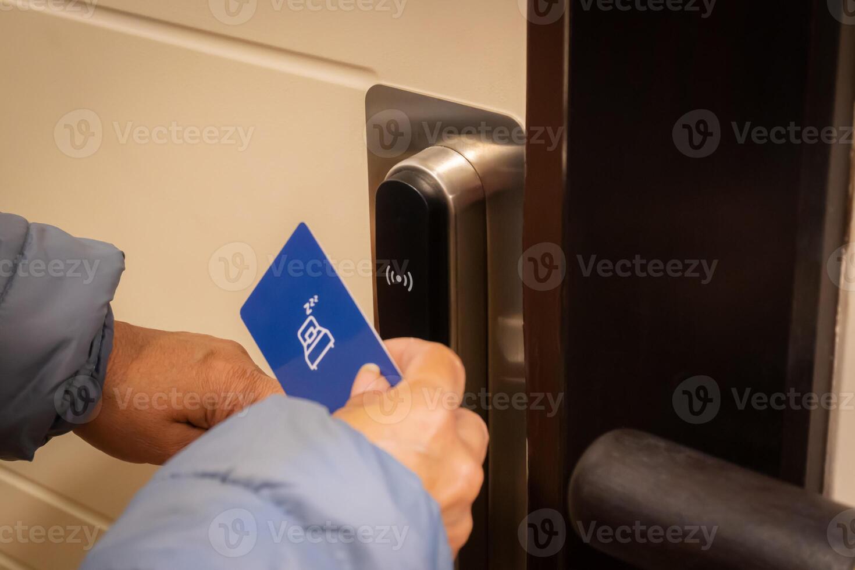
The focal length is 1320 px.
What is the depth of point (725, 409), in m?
0.60
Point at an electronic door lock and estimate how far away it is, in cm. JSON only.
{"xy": [433, 252], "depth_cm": 68.1}
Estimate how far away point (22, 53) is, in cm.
92.4
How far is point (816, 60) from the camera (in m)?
0.55
